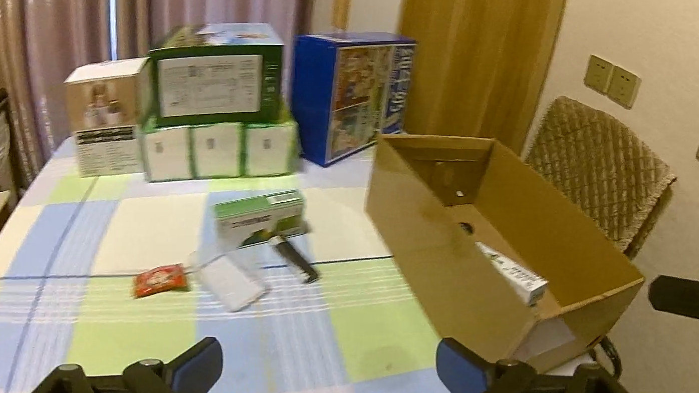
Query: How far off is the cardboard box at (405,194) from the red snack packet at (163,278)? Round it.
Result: ~31 cm
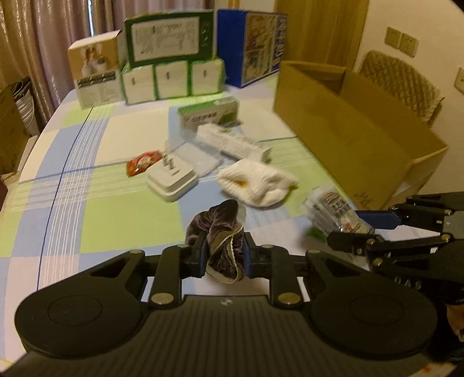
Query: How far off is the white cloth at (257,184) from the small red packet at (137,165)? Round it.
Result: ~20 cm
